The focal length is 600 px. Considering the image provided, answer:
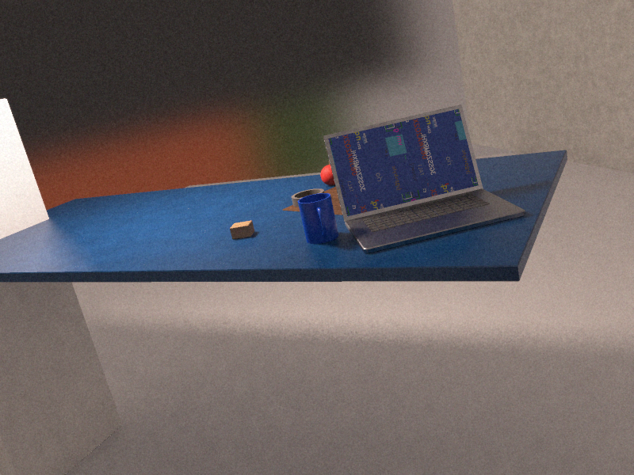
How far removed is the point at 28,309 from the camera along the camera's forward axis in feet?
7.247

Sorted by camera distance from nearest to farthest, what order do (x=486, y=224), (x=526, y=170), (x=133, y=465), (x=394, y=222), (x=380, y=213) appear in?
(x=486, y=224) → (x=394, y=222) → (x=380, y=213) → (x=526, y=170) → (x=133, y=465)

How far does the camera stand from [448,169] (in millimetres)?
1431

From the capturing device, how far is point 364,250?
3.949ft

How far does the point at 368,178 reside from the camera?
1419 millimetres

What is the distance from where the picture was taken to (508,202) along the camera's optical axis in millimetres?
1292

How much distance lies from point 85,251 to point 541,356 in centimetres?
176.5

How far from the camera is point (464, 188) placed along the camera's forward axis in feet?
4.691

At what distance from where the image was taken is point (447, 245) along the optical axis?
1158 millimetres

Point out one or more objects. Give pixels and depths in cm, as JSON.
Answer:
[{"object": "laptop", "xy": [411, 180], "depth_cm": 142.4}, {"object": "block", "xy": [242, 229], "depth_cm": 149.0}, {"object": "mug", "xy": [318, 218], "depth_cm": 131.1}]

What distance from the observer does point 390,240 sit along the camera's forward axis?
47.86 inches

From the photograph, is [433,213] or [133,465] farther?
[133,465]

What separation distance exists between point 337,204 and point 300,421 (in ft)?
3.563

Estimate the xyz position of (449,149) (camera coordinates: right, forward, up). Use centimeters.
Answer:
(31.5, 143.4, 21.0)

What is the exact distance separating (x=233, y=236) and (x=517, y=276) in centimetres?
73.6

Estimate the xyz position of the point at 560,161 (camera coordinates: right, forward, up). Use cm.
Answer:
(63.3, 156.8, 19.9)

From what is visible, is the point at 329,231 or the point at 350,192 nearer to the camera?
the point at 329,231

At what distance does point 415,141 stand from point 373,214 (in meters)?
0.201
